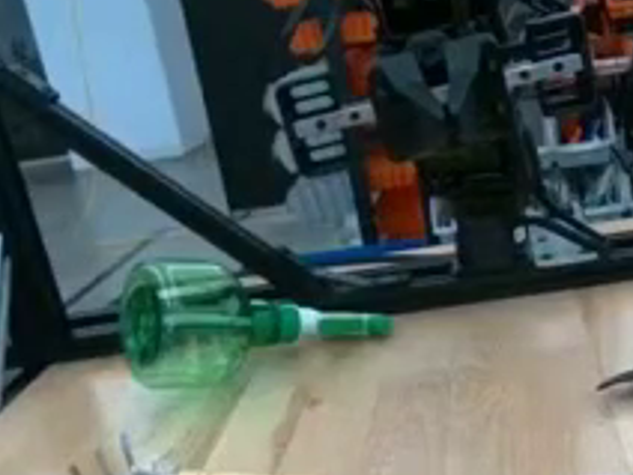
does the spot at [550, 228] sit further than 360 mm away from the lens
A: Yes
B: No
A
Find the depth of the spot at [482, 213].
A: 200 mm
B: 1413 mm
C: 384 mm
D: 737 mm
D
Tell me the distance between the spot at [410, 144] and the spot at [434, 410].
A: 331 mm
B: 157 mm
B
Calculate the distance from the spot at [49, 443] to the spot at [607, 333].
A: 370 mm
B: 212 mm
A
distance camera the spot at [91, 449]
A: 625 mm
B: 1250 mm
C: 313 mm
A
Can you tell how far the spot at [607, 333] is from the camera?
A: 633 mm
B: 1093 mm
A
